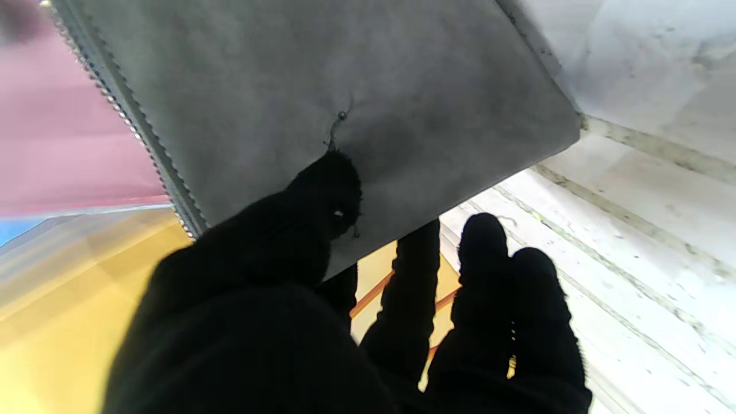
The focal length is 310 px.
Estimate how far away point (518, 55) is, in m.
0.140
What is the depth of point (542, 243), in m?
0.245
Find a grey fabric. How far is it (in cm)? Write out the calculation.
Location: (244, 71)
Opposite edges: (158, 137), (577, 137)
Apparent size = 577 - 158 = 419 px
Real size ≈ 17.8 cm
Distance = focal length × real size / apparent size = 310 × 17.8 / 419 = 13.2 cm
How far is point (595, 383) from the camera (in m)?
0.297
